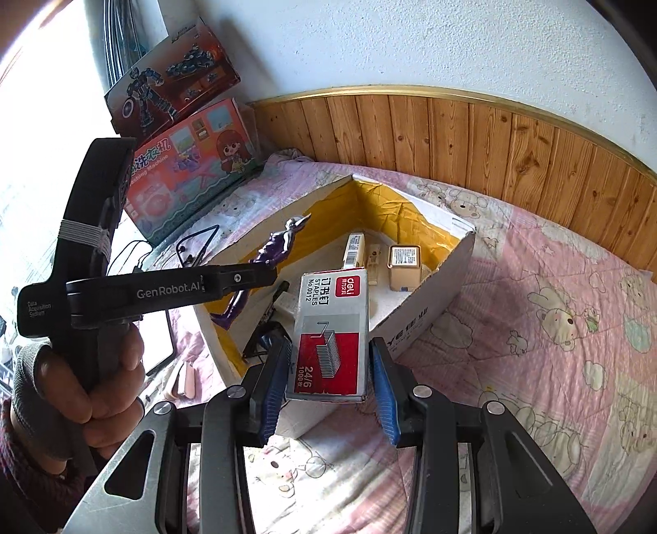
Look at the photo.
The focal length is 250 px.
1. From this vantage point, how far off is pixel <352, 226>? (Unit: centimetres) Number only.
45.1
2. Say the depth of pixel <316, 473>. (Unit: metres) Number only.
0.221
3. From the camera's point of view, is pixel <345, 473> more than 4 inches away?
Yes
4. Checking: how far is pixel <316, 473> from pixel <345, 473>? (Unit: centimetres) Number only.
3.2
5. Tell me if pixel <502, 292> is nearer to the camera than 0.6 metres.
Yes
